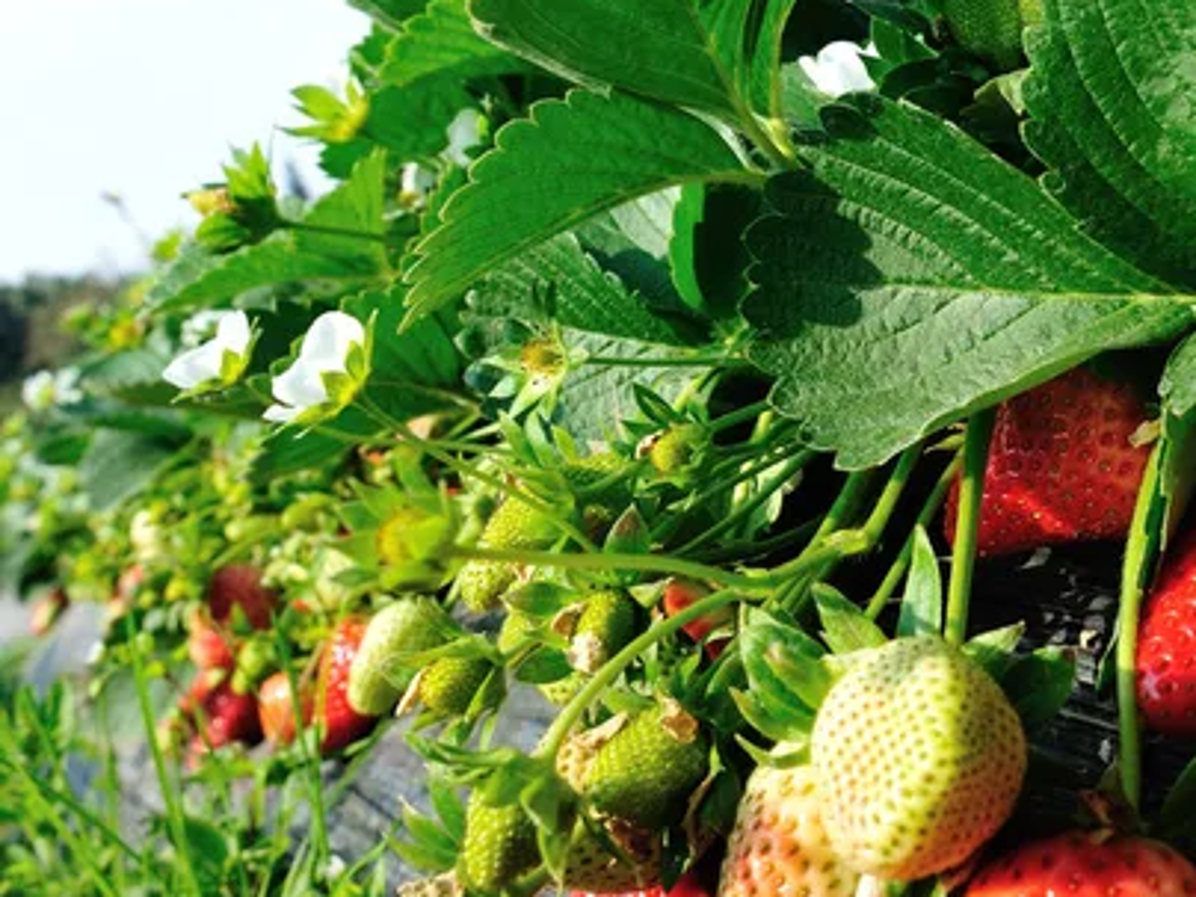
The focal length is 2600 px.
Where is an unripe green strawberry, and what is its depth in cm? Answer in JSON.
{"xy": [916, 759], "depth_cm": 32.0}
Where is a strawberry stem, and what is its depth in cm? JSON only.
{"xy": [1141, 563], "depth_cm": 35.1}
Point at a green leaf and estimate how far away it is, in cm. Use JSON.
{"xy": [925, 282], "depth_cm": 36.6}
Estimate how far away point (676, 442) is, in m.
0.41
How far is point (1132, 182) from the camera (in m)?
0.35
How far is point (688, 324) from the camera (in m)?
0.44
